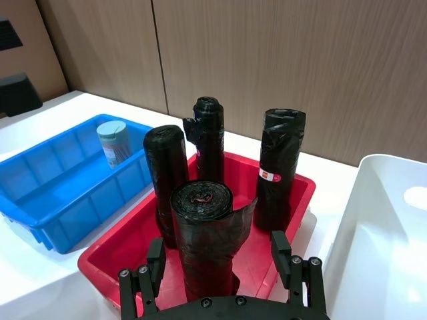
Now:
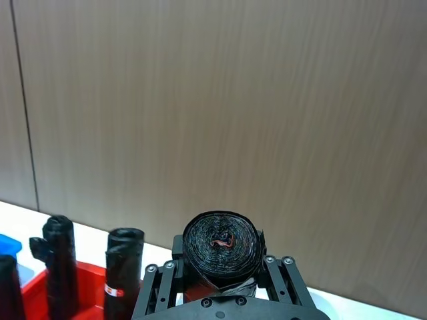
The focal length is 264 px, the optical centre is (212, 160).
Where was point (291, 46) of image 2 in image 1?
out of view
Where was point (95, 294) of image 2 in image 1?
[239, 184]
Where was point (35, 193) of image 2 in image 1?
[165, 96]
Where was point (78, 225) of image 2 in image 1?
hidden
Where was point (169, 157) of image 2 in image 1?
[316, 36]
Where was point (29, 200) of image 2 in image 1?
[159, 105]
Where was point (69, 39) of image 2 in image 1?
out of view
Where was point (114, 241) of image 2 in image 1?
[276, 119]
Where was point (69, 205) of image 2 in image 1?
hidden
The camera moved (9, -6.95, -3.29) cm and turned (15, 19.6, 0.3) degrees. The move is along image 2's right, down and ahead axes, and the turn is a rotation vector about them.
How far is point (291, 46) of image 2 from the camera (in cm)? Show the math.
Match in image 1: out of view, so can't triangulate
Depth: about 38.6 cm
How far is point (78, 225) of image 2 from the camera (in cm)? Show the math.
Match in image 1: hidden, so can't triangulate
Depth: about 60.1 cm
